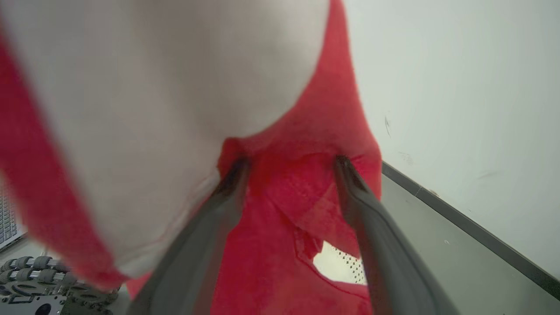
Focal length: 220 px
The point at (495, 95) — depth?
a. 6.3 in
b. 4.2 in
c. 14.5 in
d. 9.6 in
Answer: c.
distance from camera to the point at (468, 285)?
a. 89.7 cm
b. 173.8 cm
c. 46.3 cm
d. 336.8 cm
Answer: c.
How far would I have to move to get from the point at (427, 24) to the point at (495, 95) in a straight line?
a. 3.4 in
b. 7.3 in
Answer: b.
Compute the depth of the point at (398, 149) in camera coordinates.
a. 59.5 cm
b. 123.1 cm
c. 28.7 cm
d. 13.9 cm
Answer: a.
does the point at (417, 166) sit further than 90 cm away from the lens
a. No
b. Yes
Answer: a.
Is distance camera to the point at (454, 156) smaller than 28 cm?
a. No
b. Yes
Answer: a.
